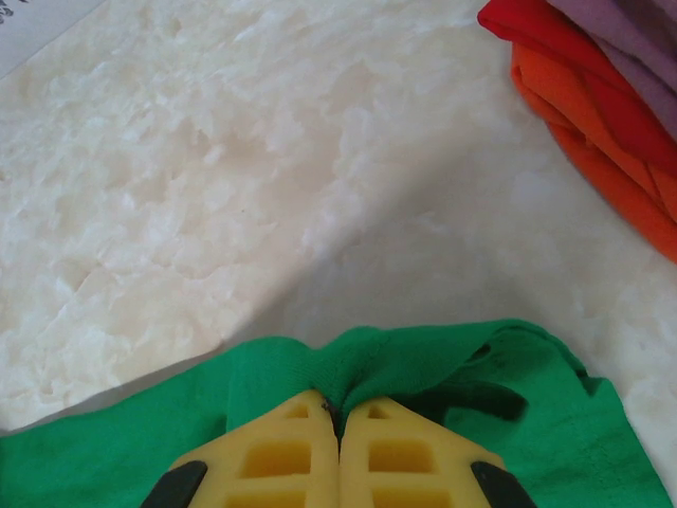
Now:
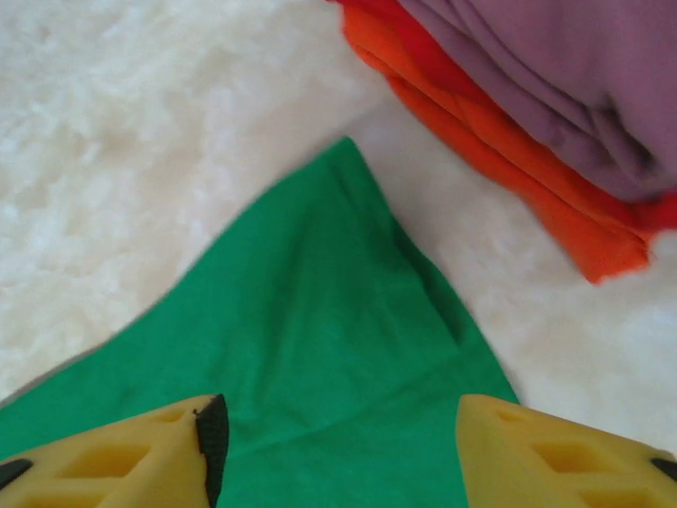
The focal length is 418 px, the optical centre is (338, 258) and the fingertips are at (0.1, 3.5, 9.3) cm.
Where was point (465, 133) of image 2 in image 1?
[649, 205]
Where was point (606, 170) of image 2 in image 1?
out of view
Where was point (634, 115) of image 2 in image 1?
out of view
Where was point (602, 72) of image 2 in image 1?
out of view
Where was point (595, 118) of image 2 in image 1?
out of view
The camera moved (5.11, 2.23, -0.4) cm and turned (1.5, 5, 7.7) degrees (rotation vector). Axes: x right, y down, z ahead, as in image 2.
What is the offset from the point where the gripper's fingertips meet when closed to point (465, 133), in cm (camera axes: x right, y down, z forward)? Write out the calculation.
Same point in image 1: (649, 205)
Lens distortion: small
Without the rotation = (649, 205) rotated by (-1.5, -5, -7.7) degrees = (586, 182)
Shift in x = 586 − 465 = 121 px
Pixels from centre = 586 − 338 = 248 px
Depth = (focal length × move right − pixels from centre × move ahead) ÷ shift = (418 × 5.11 − 248 × (-0.4)) ÷ 121 = (2135.98 − (-99.2)) ÷ 121 = 2235.18 ÷ 121 = 18.5 cm
Right of the camera = (x − centre x) × depth ÷ focal length = (465 − 338) × 18.5 ÷ 418 = 5.6 cm
Down from the camera = (y − centre y) × depth ÷ focal length = (133 − 258) × 18.5 ÷ 418 = -5.5 cm
Offset = (right, down, depth) − fingertips = (5.6, -5.5, 18.5) − (0.1, 3.5, 9.3) = (5.5, -9.0, 9.2) cm
Would the fingertips close on that exact spot? no
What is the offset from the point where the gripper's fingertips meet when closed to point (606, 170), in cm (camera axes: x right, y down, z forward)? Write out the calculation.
Same point in image 1: out of view, so can't triangulate
Estimated depth ≈ 12.3 cm
Right of the camera = (x − centre x) × depth ÷ focal length = (606 − 338) × 12.3 ÷ 418 = 7.9 cm
Down from the camera = (y − centre y) × depth ÷ focal length = (170 − 258) × 12.3 ÷ 418 = -2.6 cm
Offset = (right, down, depth) − fingertips = (7.9, -2.6, 12.3) − (0.1, 3.5, 9.3) = (7.8, -6.1, 3.0) cm
Would the fingertips close on that exact spot? no
